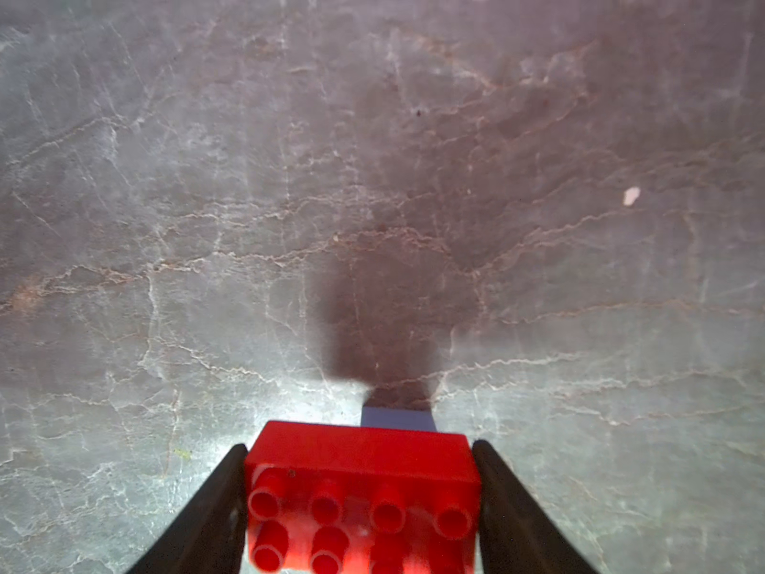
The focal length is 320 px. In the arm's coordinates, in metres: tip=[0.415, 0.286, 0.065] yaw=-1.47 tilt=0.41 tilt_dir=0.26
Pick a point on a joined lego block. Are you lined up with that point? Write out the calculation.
Joined lego block: pixel (362, 501)
Spot straight below the gripper: (363, 464)
Offset right in the picture ≈ 0.001 m
Offset up in the picture ≈ -0.001 m
Picture right, in the arm's axes = (cos(yaw), sin(yaw)) = (cos(-1.47), sin(-1.47)) = (0.101, -0.995)
Picture up, in the arm's axes = (-sin(yaw), cos(yaw)) = (0.995, 0.101)
Move = offset right * picture right + offset up * picture up = 0.001 * (0.101, -0.995) + (-0.001) * (0.995, 0.101) = (-0.001, -0.001) m
Target = tip + move = (0.415, 0.286) + (-0.001, -0.001) = (0.414, 0.285) m
Distance to move = sqrt((-0.001)^2 + (-0.001)^2) = 0.001 m
Lined up (within 0.02 m)? 0.001 < 0.02, so yes
